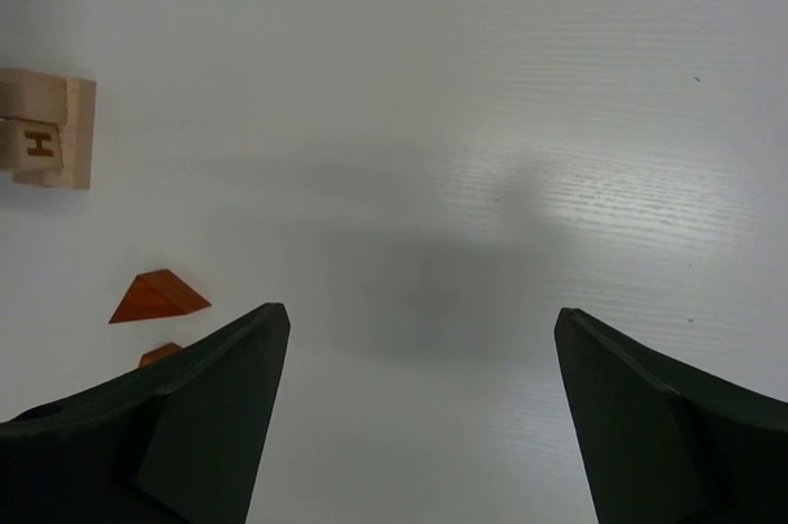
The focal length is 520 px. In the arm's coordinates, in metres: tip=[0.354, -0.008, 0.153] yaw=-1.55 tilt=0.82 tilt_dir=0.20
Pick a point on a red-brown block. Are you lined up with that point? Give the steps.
Red-brown block: pixel (158, 293)
Where the gripper would land if it went straight down: (472, 267)
Gap right in the picture: about -0.195 m
Gap up in the picture: about -0.016 m
Picture right, in the arm's axes = (cos(yaw), sin(yaw)) = (cos(-1.55), sin(-1.55)) = (0.021, -1.000)
Picture up, in the arm's axes = (-sin(yaw), cos(yaw)) = (1.000, 0.021)
Move = gap right * picture right + gap up * picture up = -0.195 * (0.021, -1.000) + (-0.016) * (1.000, 0.021) = (-0.020, 0.195) m
Target = tip + move = (0.354, -0.008) + (-0.020, 0.195) = (0.334, 0.187) m
Distance to move = sqrt((-0.020)^2 + 0.195^2) = 0.196 m
Lined up (within 0.02 m)? 0.196 >= 0.02, so no
